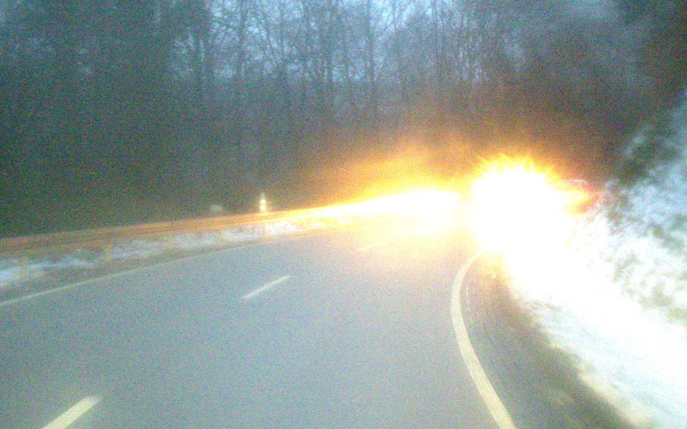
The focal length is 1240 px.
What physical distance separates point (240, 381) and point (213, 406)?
1026mm

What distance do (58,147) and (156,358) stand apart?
20213 millimetres

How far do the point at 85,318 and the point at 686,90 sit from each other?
14.8 meters

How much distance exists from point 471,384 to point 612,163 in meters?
17.1

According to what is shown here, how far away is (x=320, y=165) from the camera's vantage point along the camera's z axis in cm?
5363

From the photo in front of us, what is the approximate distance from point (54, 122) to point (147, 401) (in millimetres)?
22752

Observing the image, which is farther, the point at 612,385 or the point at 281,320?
the point at 281,320

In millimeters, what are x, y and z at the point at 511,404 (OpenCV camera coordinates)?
(1227, 1377, 9031)

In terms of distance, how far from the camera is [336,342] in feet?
41.4

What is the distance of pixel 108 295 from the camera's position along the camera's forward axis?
16.9 m

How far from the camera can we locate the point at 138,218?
105ft

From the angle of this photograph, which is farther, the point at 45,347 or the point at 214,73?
the point at 214,73

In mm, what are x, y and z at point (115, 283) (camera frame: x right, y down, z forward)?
(-3444, 1029, 18746)

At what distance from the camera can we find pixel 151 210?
3505cm

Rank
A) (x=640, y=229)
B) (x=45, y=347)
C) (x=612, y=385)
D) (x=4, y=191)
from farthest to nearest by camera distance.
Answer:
1. (x=4, y=191)
2. (x=640, y=229)
3. (x=45, y=347)
4. (x=612, y=385)

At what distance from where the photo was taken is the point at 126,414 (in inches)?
327

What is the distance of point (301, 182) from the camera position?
1997 inches

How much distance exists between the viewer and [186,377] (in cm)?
989

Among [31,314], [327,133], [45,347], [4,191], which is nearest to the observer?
[45,347]

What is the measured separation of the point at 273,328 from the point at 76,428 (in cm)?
571

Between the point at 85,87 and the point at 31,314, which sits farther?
the point at 85,87

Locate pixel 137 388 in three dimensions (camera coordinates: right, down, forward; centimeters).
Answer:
(-157, 131, 944)

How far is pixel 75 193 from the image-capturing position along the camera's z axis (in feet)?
103
